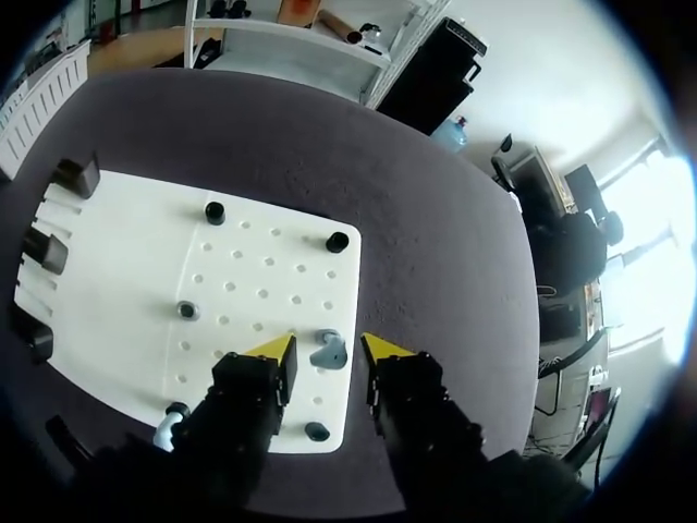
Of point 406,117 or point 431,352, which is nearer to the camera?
point 431,352

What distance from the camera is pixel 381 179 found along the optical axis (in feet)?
0.68

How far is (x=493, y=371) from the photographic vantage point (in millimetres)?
186

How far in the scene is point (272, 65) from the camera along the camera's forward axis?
113.4 cm

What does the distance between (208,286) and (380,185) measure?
16.4 cm

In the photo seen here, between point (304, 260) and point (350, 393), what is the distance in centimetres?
9.3

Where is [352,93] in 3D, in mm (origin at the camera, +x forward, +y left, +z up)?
(1293, -119, 1100)

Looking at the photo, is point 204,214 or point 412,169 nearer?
point 204,214

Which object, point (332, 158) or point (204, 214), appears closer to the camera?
point (204, 214)

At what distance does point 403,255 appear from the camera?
0.18m

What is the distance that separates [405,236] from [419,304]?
5.9 cm

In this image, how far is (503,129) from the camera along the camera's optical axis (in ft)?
4.58

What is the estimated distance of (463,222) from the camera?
0.24 metres

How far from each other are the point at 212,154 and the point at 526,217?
2.34 meters

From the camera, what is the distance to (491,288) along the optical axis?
223mm

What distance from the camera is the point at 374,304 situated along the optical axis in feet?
0.53

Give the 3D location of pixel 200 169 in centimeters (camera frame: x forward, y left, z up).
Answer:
(14.4, 10.1, 6.4)

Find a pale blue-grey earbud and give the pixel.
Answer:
(329, 350)
